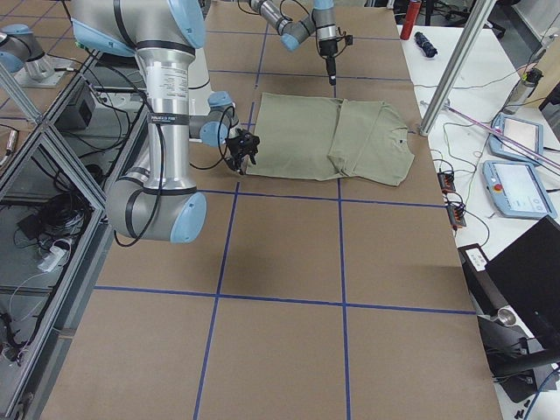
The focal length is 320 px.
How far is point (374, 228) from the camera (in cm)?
116.5
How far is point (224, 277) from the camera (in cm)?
105.6
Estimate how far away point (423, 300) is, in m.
1.014
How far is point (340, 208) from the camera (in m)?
1.214
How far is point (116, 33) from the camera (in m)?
0.644
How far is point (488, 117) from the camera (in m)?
1.665
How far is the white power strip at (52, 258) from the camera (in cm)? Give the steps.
True size: about 15.7 cm
Endpoints: (44, 269), (59, 247)
Size in the image = sqrt((59 - 44)^2 + (269 - 247)^2) = 27 px
Depth = focal length * true size / size in the image = 320 * 15.7 / 27 = 186.1 cm
